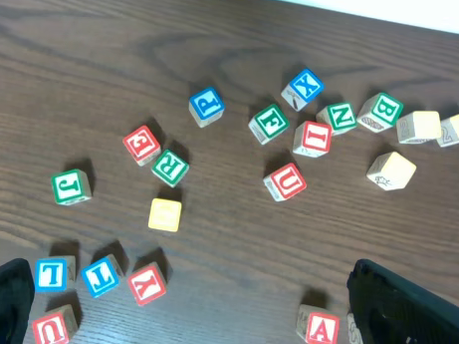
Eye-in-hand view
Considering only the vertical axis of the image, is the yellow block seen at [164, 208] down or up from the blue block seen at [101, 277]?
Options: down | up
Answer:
up
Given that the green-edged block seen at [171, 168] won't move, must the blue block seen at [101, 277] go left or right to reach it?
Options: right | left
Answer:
right
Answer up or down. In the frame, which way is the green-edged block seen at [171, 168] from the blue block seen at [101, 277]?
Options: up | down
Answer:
up
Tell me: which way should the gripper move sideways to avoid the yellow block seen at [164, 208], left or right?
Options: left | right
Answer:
right
